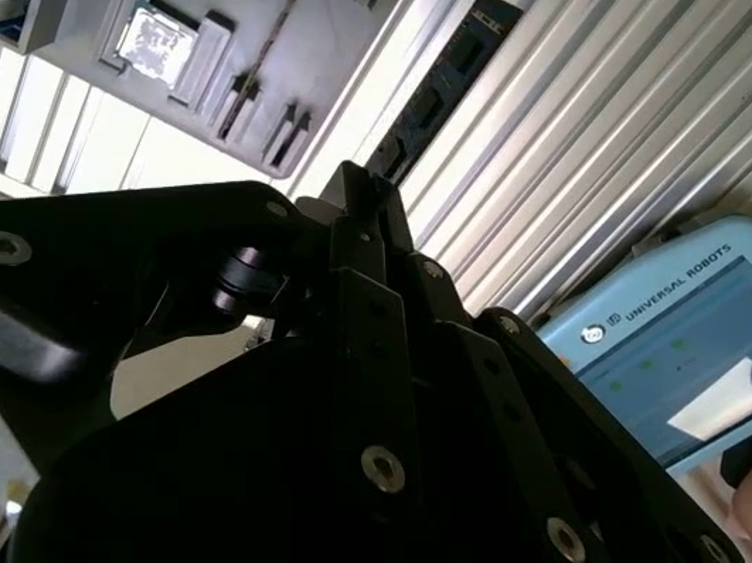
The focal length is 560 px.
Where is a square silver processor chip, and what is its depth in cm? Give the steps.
Position in the image: (156, 43)
Edge pixels: (125, 28), (185, 60)
Span in the image = √((185 − 125)² + (60 − 28)²) = 68 px
Real span ≈ 3.6 cm
Distance from the camera = focal length × real span / span in the image = 560 × 3.6 / 68 = 29.6 cm
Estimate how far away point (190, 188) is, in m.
0.10
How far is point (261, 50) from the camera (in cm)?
32.7
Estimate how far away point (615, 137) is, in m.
0.36
